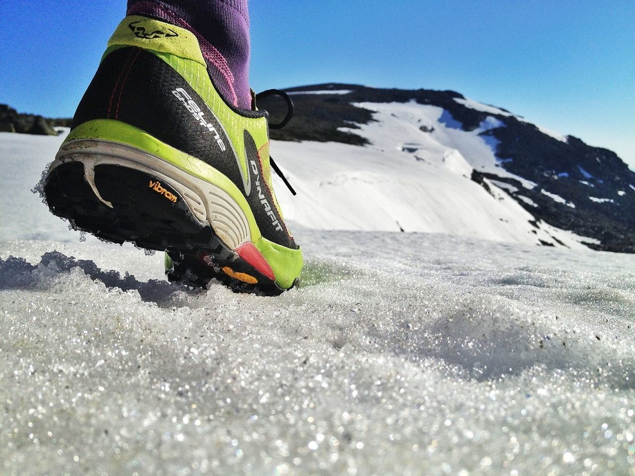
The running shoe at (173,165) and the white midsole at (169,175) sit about 0.8 centimeters from each other.
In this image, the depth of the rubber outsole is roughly 37.3 centimeters.
